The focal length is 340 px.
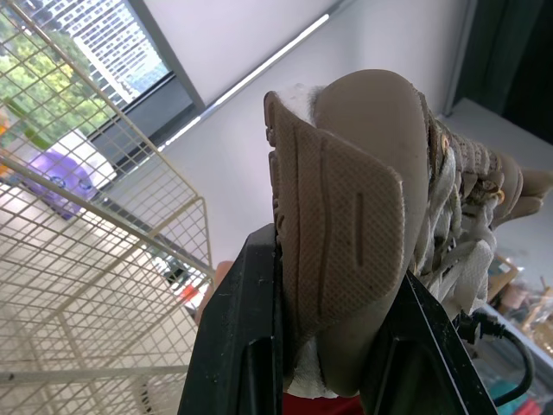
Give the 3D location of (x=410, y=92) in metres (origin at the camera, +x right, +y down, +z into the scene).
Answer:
(0.026, -0.023, 0.068)

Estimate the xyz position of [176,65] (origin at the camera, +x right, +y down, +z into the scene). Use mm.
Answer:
(-302, -411, 990)

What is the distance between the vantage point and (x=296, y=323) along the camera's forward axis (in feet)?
0.21

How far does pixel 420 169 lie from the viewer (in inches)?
2.47

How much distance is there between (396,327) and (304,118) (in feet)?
0.14

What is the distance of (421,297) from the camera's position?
0.07 metres

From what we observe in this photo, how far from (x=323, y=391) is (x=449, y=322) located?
1.23 inches

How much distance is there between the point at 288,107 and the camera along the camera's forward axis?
0.07 m

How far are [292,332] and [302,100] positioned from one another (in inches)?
1.88

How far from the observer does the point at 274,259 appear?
7.2 centimetres

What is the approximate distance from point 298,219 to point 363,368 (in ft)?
0.11

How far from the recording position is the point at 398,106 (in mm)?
66

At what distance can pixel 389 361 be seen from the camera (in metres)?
0.06

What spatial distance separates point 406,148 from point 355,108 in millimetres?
13

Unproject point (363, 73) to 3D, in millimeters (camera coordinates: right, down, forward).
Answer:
(18, -28, 72)

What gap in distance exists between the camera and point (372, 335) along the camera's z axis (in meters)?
0.06

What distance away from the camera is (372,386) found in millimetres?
65
